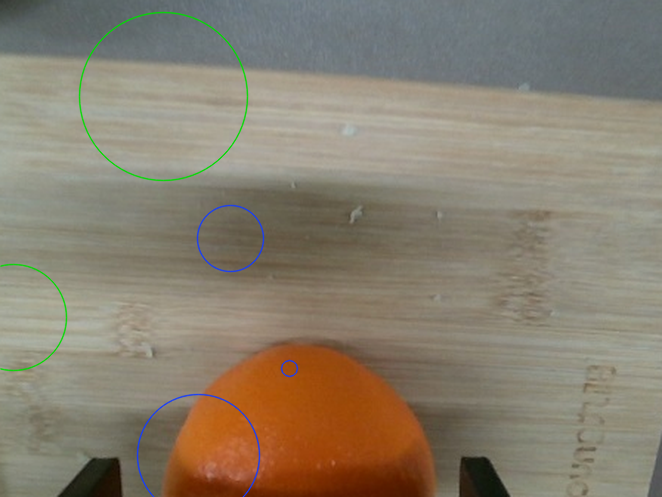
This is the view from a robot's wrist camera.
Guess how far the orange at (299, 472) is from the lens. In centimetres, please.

around 13.6 cm

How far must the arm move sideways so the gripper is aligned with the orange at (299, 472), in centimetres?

right 0.3 cm

